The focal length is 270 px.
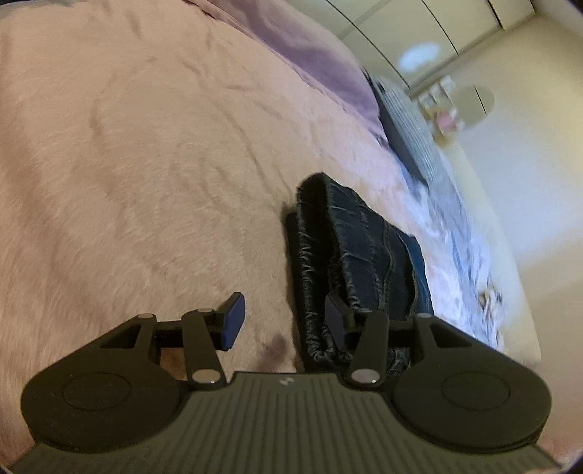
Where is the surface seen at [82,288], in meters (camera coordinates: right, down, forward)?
(-0.101, 0.025, 0.107)

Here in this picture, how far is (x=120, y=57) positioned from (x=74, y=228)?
228mm

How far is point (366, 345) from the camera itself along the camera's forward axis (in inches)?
2.99

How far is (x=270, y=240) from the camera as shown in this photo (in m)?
0.230

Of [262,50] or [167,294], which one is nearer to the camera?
[167,294]

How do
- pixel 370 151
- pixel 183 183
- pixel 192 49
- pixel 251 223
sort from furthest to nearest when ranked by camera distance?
pixel 370 151 → pixel 192 49 → pixel 251 223 → pixel 183 183

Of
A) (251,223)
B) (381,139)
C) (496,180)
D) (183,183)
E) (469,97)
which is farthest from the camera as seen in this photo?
(469,97)

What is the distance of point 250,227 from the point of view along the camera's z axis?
21.9cm

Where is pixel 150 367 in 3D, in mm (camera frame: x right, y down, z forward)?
(-36, 35, 60)

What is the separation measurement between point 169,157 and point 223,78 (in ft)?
0.778

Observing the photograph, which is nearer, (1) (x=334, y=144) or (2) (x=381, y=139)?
(1) (x=334, y=144)

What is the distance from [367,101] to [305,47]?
24.6 cm

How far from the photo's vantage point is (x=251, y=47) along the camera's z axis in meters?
0.449

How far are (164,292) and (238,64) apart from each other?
40.6 centimetres

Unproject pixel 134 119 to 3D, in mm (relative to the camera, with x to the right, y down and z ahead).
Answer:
(-125, -97, 186)

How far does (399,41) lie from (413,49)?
0.149 m

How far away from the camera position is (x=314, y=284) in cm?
21.1

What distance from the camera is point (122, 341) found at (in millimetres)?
78

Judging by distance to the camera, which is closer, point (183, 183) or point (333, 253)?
point (183, 183)

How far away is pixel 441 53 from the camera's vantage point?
1.732 meters

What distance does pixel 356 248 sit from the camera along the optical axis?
227mm

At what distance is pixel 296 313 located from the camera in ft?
0.689

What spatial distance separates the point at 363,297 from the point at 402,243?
13.1cm
